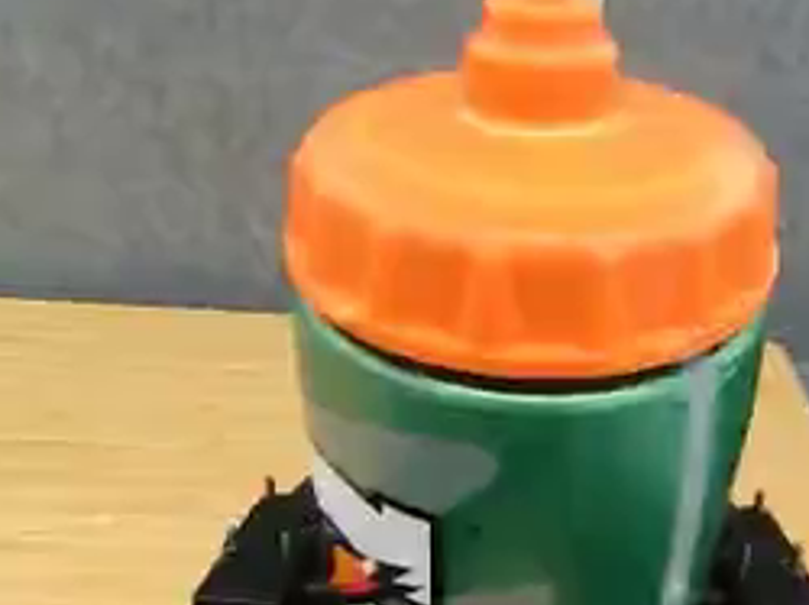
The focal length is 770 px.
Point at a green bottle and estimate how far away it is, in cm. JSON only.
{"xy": [529, 231], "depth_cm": 8.6}
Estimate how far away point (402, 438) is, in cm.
10.0
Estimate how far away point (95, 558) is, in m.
0.376
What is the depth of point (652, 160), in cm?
9.7
